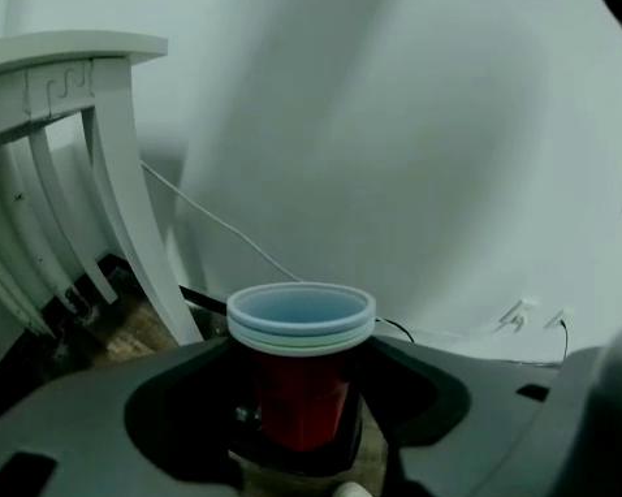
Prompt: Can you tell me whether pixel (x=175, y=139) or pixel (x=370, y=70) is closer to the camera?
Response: pixel (x=370, y=70)

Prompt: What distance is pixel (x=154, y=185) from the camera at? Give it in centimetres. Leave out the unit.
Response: 40.3

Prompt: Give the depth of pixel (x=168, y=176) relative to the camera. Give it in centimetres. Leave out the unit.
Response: 37.9

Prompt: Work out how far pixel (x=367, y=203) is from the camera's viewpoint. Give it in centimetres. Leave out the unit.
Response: 33.2

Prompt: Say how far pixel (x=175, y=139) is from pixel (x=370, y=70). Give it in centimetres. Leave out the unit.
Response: 38.4

